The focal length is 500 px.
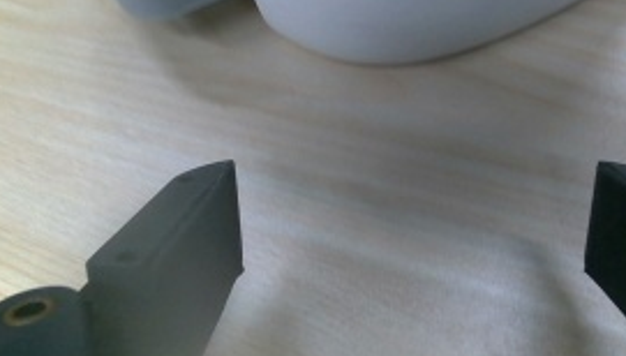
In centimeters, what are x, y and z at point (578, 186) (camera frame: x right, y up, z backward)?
(6.8, -0.2, -12.1)

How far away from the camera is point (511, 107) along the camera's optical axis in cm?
13.5

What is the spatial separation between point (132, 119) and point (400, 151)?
77mm

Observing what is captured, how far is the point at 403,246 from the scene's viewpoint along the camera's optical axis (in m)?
0.12

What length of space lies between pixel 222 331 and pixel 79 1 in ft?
0.41

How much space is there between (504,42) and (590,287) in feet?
0.25

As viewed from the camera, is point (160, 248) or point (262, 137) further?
point (262, 137)

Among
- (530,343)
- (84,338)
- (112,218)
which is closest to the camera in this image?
(84,338)

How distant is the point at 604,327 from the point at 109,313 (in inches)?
3.88

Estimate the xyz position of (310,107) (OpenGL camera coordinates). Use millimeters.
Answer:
(0, 20, -143)

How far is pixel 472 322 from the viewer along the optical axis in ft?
0.36

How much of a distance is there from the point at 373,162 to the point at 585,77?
0.07 meters

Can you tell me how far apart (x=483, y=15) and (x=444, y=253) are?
6.5cm

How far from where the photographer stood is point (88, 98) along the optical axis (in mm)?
155

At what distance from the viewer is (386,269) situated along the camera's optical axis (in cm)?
11.8

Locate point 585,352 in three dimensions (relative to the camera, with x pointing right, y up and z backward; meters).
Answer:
(0.059, -0.038, -0.103)

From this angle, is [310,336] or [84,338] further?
[310,336]

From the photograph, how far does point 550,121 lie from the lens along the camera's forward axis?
5.16 inches

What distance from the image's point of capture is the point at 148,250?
2.70 inches

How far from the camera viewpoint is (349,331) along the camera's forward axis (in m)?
0.11

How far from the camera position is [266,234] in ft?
0.41

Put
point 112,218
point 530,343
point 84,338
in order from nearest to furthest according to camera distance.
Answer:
point 84,338, point 530,343, point 112,218

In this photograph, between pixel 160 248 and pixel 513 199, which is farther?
pixel 513 199
